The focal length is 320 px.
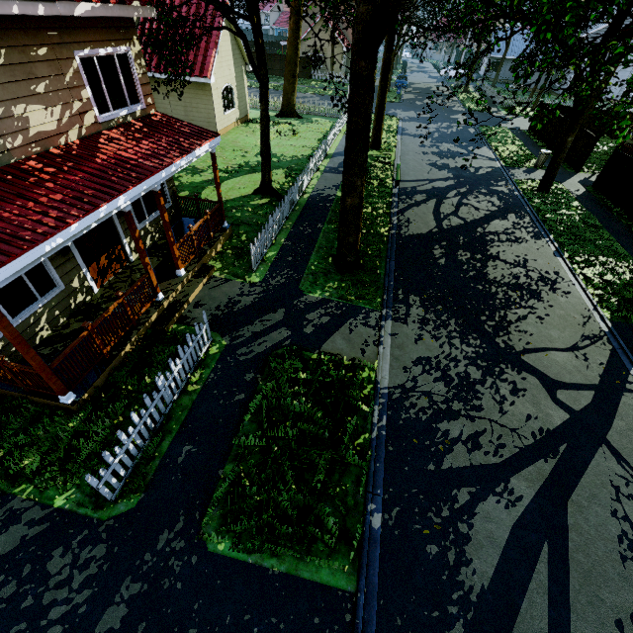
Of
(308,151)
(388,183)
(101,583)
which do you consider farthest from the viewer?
(308,151)

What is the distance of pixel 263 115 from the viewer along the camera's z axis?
1317cm

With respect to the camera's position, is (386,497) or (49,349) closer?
(386,497)

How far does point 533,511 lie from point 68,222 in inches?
396

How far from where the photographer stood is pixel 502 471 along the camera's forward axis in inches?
258

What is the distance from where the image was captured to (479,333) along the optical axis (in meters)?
9.45

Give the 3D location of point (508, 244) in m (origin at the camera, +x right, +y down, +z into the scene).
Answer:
(8.19, -3.05, 13.48)

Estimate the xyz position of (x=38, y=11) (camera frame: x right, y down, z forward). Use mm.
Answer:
(-5127, -5619, 5828)

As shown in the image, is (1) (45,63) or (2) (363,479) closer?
(2) (363,479)

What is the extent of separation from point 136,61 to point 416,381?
1158cm

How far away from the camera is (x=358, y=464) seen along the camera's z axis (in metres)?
6.45

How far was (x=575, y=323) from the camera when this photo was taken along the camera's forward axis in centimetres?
1003

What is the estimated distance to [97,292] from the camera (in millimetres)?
8898

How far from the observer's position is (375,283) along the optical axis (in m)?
10.8

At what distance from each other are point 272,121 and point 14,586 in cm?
2881

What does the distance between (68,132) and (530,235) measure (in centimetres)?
1680

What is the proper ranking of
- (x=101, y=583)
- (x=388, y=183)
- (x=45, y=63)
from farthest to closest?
(x=388, y=183) > (x=45, y=63) > (x=101, y=583)

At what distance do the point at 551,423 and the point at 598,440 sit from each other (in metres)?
0.98

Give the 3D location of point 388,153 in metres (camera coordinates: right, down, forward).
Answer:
(4.91, -11.14, 21.67)

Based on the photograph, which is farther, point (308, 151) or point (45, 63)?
point (308, 151)

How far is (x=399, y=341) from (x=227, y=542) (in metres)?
6.18

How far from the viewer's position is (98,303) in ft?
28.2

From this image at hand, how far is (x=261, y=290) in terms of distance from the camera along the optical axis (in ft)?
33.3
